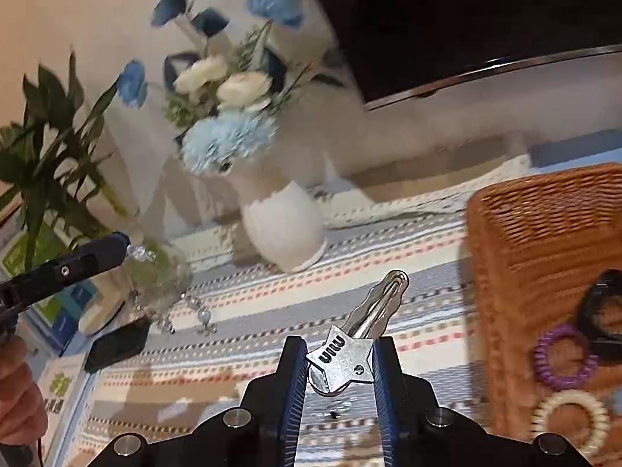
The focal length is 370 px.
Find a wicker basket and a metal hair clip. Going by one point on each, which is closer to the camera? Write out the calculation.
Wicker basket: pixel (543, 237), depth ≈ 33.2 cm
Metal hair clip: pixel (341, 361), depth ≈ 12.8 cm
Depths: 12.8 < 33.2
Closer: metal hair clip
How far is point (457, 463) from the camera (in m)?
0.063
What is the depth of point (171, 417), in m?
0.373
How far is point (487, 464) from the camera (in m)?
0.062
